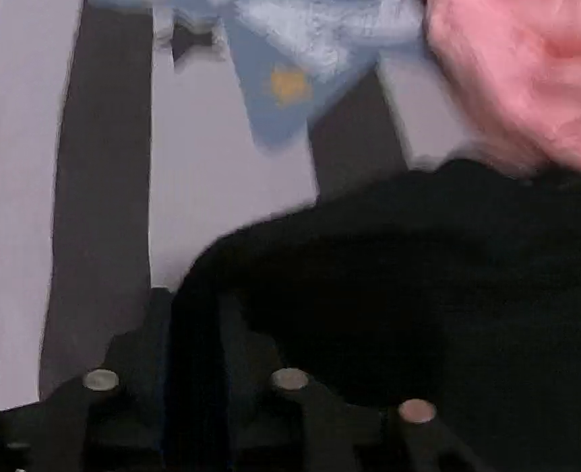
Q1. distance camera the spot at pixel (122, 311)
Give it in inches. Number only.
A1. 4.8

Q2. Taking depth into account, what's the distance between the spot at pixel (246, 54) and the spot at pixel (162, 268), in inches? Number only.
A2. 3.7

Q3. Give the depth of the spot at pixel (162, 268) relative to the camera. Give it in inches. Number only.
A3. 5.1

